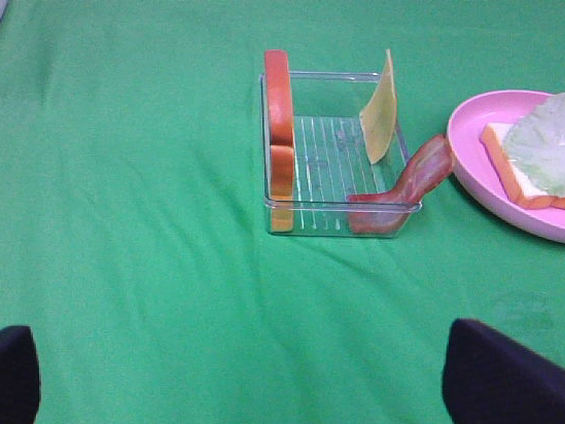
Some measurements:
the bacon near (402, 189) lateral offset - 5.7 inches to the right
